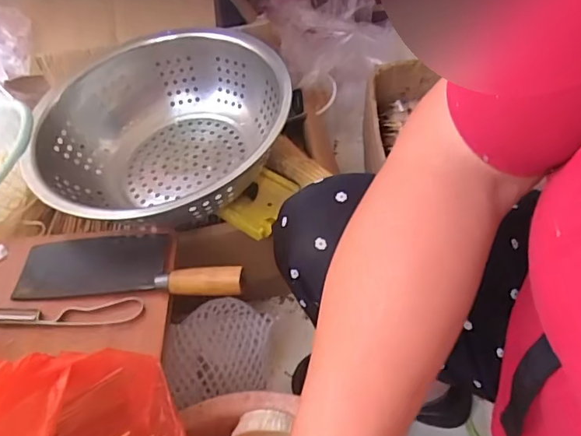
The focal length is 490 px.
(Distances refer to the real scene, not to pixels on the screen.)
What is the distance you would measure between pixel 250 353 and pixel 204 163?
0.956 ft

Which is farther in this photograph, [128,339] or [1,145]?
[1,145]

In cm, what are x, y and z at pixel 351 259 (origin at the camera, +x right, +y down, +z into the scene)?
(3.4, 2.3, 27.1)

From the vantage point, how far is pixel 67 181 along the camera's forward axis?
0.71 m

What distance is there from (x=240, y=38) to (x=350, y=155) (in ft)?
1.41

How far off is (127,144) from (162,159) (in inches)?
2.33

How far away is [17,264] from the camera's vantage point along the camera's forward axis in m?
0.63

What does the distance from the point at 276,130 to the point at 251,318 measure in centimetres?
29.9

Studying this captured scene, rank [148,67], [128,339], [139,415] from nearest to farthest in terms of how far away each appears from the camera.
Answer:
1. [139,415]
2. [128,339]
3. [148,67]

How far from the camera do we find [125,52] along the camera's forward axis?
77.4 centimetres

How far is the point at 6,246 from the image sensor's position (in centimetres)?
64.8

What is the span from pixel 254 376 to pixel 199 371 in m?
0.08

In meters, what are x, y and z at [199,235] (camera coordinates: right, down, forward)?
(-0.130, 0.024, 0.721)

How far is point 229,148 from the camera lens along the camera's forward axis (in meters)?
0.78

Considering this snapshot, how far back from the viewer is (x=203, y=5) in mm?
910

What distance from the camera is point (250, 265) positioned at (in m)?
0.77

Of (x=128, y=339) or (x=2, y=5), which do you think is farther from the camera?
(x=2, y=5)

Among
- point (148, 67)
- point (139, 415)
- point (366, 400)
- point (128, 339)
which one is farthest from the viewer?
point (148, 67)

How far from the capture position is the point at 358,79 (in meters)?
1.11

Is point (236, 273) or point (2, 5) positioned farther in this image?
point (2, 5)

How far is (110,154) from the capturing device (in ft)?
2.53

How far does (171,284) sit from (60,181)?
0.25 m

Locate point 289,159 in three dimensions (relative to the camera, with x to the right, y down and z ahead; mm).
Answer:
(-1, -91, 749)
